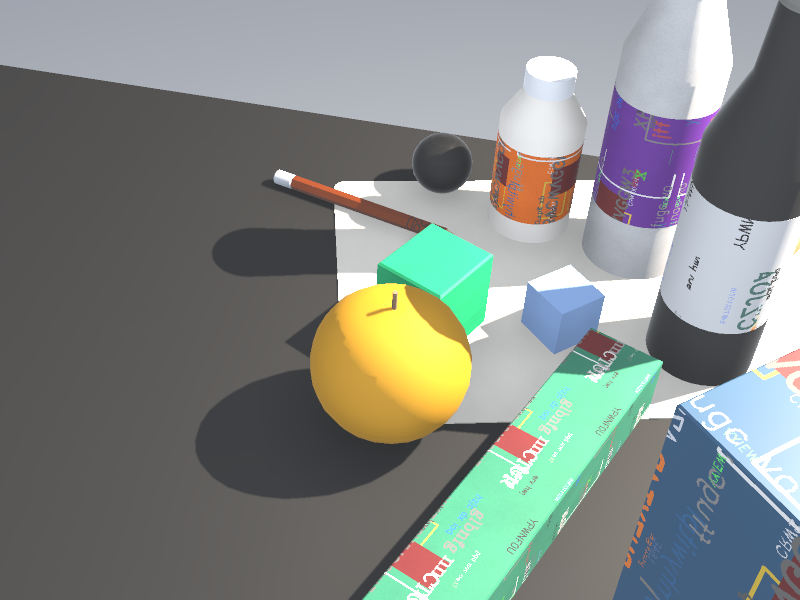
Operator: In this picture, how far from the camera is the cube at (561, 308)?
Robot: 585 millimeters
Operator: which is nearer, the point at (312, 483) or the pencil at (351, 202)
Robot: the point at (312, 483)
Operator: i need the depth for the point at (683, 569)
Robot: 381 millimeters
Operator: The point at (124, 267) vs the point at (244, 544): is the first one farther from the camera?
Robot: yep
